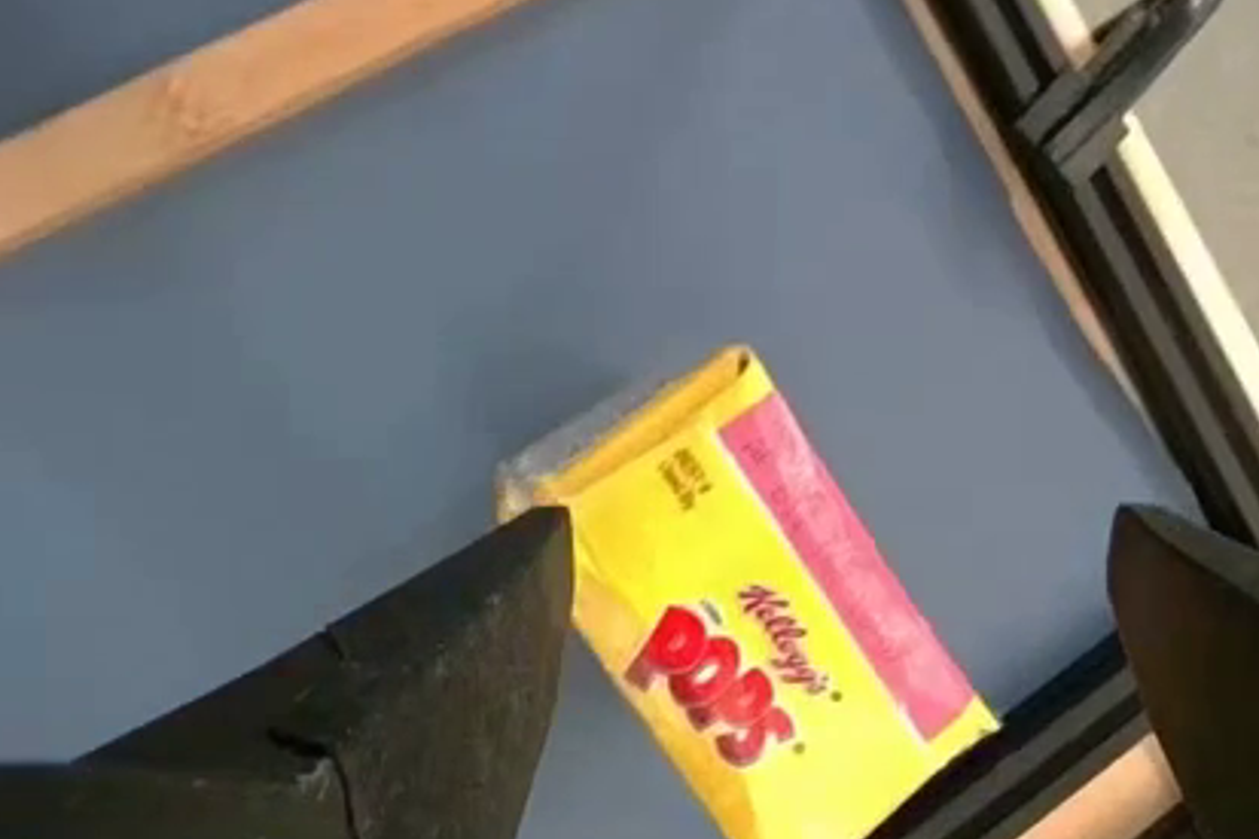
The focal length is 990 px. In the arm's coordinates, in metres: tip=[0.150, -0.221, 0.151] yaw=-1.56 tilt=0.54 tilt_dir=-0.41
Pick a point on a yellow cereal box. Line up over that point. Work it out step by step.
Yellow cereal box: pixel (754, 626)
Where the gripper would land: (793, 544)
Offset right in the picture ≈ -0.005 m
Offset up in the picture ≈ -0.011 m
Picture right, in the arm's axes = (cos(yaw), sin(yaw)) = (cos(-1.56), sin(-1.56)) = (0.011, -1.000)
Picture up, in the arm's axes = (-sin(yaw), cos(yaw)) = (1.000, 0.011)
Move = offset right * picture right + offset up * picture up = -0.005 * (0.011, -1.000) + (-0.011) * (1.000, 0.011) = (-0.011, 0.005) m
Target = tip + move = (0.150, -0.221) + (-0.011, 0.005) = (0.139, -0.216) m
Length of the move = sqrt((-0.011)^2 + 0.005^2) = 0.012 m
Already lined up (within 0.02 m)? 0.012 < 0.02, so yes
